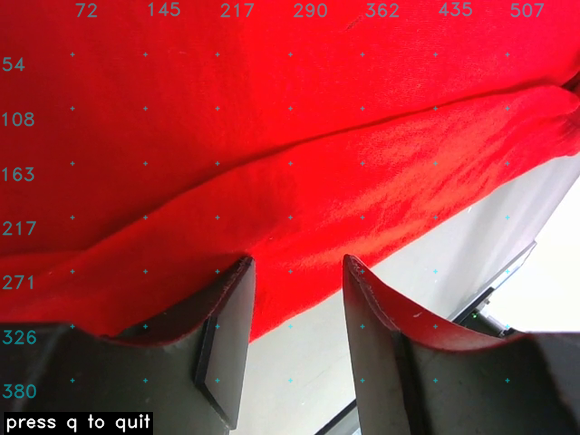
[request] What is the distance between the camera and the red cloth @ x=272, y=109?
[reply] Approximately 11.2 cm.
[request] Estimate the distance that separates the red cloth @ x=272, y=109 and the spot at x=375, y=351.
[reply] They're about 7.7 cm apart.
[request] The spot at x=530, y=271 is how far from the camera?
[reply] Roughly 88.5 cm from the viewpoint.
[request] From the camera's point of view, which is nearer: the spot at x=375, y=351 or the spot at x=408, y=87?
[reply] Going with the spot at x=375, y=351.
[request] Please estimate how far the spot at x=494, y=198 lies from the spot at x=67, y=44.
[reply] Straight line: 39.2 cm.
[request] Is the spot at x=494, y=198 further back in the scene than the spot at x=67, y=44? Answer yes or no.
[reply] Yes
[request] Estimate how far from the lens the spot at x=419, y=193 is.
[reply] It's 21.8 cm away.
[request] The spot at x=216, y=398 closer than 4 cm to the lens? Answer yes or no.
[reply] No
